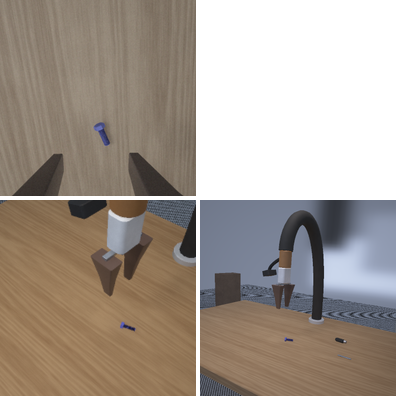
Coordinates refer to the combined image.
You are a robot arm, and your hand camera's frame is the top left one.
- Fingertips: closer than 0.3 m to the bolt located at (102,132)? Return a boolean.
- true
